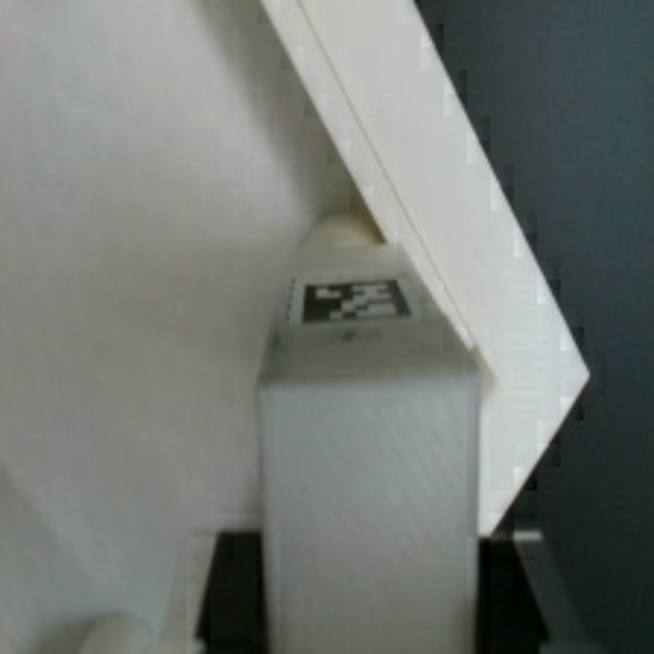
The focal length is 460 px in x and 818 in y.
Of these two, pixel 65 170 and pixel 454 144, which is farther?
pixel 65 170

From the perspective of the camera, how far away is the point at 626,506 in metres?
0.174

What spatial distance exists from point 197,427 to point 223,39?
71mm

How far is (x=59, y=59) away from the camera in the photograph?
136 mm

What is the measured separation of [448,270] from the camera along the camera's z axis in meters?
0.126

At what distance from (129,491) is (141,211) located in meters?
0.054

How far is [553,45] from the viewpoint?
5.76 inches

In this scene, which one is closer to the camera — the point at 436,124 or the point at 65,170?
the point at 436,124

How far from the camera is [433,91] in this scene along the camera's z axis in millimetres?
118

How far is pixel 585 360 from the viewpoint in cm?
16.3

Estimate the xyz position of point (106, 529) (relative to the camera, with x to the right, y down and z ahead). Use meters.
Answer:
(-0.077, 0.040, 0.159)

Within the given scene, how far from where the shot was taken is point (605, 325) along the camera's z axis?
162 mm

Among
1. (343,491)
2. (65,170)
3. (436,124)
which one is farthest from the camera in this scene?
(65,170)

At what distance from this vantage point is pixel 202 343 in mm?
151

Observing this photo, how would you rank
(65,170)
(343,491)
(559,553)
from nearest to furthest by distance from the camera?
1. (343,491)
2. (65,170)
3. (559,553)

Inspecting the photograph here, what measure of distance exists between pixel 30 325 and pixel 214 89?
7.3 centimetres

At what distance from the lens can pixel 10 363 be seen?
148 mm

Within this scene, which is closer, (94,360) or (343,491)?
(343,491)

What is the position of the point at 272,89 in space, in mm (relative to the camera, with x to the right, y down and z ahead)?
(-18, -40, 140)

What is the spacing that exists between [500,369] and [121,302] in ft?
0.384

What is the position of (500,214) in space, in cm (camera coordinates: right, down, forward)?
(4.5, -1.6, 12.4)

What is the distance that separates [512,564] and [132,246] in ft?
0.395

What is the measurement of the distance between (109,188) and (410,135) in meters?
0.092
